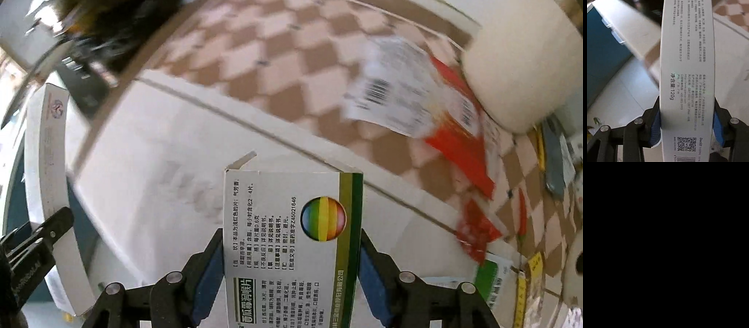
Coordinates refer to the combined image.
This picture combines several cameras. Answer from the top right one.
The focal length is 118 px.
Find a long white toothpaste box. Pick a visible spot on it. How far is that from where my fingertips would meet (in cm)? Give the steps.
Where the fingertips would meet: pixel (685, 97), depth: about 13.1 cm
Long white toothpaste box: pixel (687, 60), depth: about 9.7 cm
Forward = object depth - fingertip depth = 9.7 - 13.1 = -3.4 cm
Right of the fingertips: about 0.2 cm
Down from the fingertips: about -4.0 cm
Straight-line distance = sqrt(forward^2 + right^2 + down^2) = sqrt((-3.4)^2 + 0.2^2 + (-4.0)^2) = 5.3 cm
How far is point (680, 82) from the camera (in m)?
0.096
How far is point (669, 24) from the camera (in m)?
0.100
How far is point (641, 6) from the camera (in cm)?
44.2
